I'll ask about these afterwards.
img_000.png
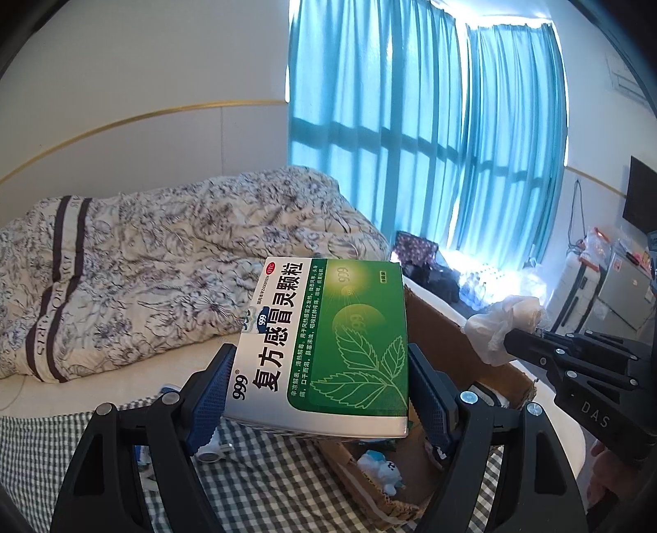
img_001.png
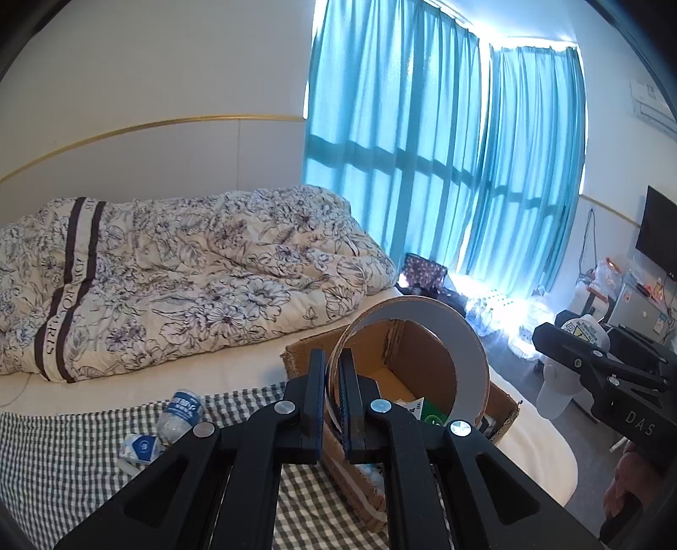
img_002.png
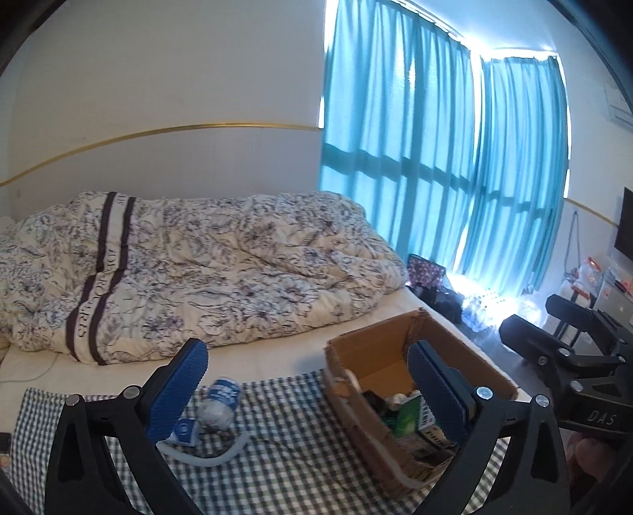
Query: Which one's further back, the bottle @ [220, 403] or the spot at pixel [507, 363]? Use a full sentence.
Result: From the camera's viewpoint, the farther of the bottle @ [220, 403] and the spot at pixel [507, 363] is the spot at pixel [507, 363].
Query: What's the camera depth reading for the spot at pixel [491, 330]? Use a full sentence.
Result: Relative to the camera, the spot at pixel [491, 330] sits at a depth of 1.45 meters.
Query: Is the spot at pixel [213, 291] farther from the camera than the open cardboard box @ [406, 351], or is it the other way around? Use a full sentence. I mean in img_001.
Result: Of the spot at pixel [213, 291] and the open cardboard box @ [406, 351], the camera is farther from the spot at pixel [213, 291].
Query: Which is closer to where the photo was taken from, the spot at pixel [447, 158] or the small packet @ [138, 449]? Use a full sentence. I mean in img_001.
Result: Depth-wise, of the spot at pixel [447, 158] and the small packet @ [138, 449], the nearer is the small packet @ [138, 449].
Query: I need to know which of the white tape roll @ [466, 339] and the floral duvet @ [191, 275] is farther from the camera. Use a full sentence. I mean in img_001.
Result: Seen from the camera, of the white tape roll @ [466, 339] and the floral duvet @ [191, 275] the further one is the floral duvet.
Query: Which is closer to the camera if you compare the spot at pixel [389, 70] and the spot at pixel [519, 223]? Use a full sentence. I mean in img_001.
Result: Comparing the spot at pixel [389, 70] with the spot at pixel [519, 223], the nearer to the camera is the spot at pixel [389, 70].
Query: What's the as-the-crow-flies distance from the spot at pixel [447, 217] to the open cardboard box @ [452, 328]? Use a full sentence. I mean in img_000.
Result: The distance from the spot at pixel [447, 217] to the open cardboard box @ [452, 328] is 2.02 meters.
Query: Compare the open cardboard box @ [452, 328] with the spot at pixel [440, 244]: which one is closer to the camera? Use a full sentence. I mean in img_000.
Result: Of the open cardboard box @ [452, 328] and the spot at pixel [440, 244], the shallower in depth is the open cardboard box @ [452, 328].
